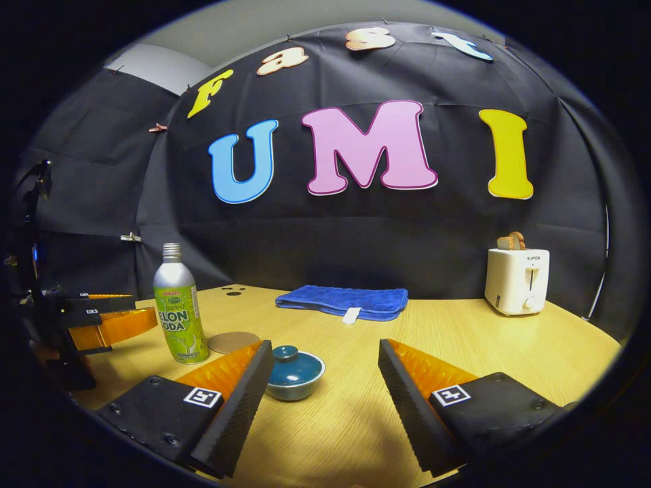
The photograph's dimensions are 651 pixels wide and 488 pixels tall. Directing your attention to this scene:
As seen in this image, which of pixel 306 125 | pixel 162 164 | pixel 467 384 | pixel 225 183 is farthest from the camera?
pixel 162 164

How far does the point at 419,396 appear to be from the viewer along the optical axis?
0.07 meters

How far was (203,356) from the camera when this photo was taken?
0.24 metres

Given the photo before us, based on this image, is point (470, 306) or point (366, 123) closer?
point (470, 306)

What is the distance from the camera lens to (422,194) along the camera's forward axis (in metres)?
0.53

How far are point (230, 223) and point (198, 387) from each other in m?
0.84

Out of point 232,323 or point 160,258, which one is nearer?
point 232,323

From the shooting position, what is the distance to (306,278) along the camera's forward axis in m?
0.75

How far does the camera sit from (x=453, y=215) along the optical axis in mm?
509

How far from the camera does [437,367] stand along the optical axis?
3.66 inches

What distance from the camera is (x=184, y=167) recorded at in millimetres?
909

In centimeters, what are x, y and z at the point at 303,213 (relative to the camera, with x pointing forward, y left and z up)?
(69.3, 7.1, 11.3)

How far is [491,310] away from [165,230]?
134.5 centimetres

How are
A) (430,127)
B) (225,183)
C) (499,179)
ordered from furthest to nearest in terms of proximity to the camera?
(225,183) > (430,127) > (499,179)

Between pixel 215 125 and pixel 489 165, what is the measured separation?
3.576 ft

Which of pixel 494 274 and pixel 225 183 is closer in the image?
pixel 494 274

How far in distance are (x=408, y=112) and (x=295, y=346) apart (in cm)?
71.5

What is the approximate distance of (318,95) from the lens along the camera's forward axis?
0.59 metres

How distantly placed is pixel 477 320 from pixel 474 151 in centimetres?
48.3

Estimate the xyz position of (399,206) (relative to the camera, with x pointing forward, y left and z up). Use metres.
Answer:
(0.569, -0.203, 0.119)

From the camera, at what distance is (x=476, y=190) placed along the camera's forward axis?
18.17 inches

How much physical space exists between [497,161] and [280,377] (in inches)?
27.10

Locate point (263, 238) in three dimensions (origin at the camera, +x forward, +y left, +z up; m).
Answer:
(0.778, 0.229, 0.025)
